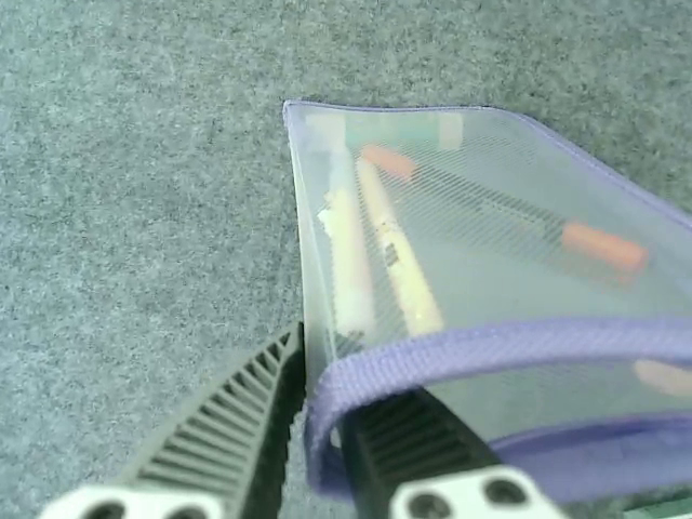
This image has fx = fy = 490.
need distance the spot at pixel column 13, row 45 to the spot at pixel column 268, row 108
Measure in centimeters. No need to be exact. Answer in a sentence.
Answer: Taking depth into account, the spot at pixel column 13, row 45 and the spot at pixel column 268, row 108 are 15 centimeters apart.
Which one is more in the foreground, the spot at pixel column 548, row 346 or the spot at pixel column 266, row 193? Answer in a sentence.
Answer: Weighing the spot at pixel column 548, row 346 against the spot at pixel column 266, row 193 for camera distance, the nearer is the spot at pixel column 548, row 346.
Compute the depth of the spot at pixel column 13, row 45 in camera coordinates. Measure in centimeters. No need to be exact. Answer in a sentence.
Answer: The distance between the lens and the spot at pixel column 13, row 45 is 28 centimeters.
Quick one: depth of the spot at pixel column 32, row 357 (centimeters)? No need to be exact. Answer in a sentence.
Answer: The distance from the camera to the spot at pixel column 32, row 357 is 27 centimeters.
